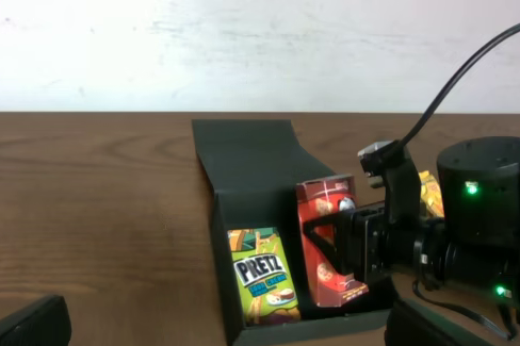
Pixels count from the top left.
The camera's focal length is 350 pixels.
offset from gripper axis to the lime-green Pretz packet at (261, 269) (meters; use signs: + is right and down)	[0.047, 0.212]
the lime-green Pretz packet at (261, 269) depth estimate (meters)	0.444
